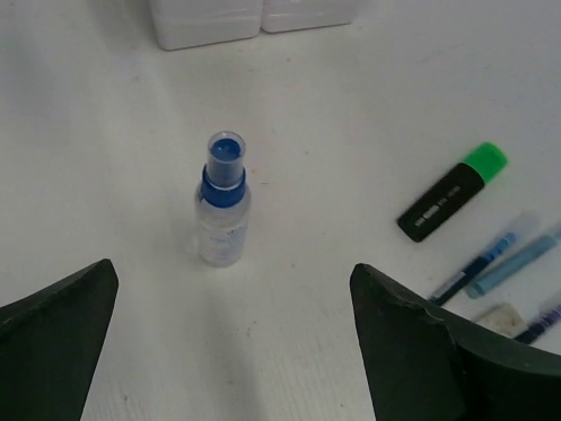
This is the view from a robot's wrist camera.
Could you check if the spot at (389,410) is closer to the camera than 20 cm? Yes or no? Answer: Yes
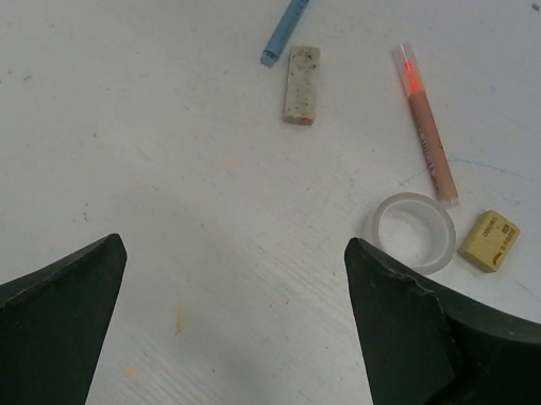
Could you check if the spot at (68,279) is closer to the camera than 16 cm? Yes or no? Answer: Yes
